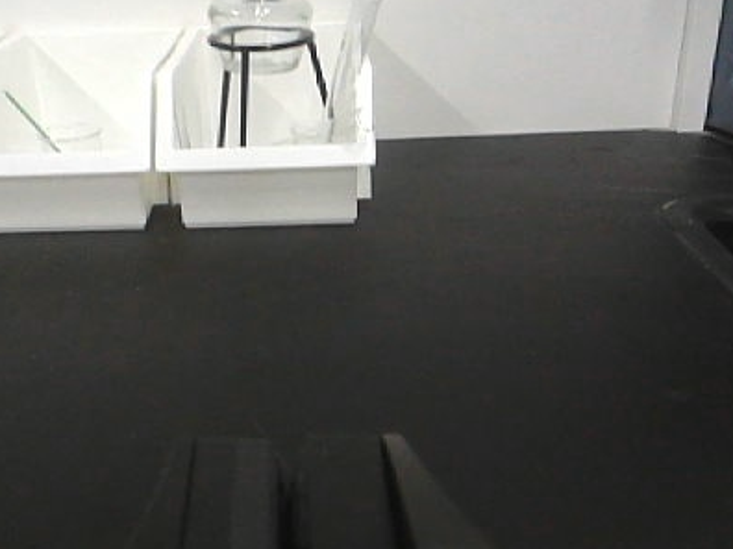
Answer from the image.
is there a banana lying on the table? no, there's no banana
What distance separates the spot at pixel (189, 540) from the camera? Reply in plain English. It's roughly 3.5 inches from the lens.
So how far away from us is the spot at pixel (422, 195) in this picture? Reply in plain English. It's about 28.5 inches away.
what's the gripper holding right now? nothing, it looks empty
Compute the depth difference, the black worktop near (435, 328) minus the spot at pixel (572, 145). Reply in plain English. Looks like -12.1 inches.
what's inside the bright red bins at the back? the bins are white, not red, and there's glassware in them
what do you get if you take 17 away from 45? 45 minus 17 is 28.
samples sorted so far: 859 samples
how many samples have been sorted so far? 859 samples have been sorted so far.
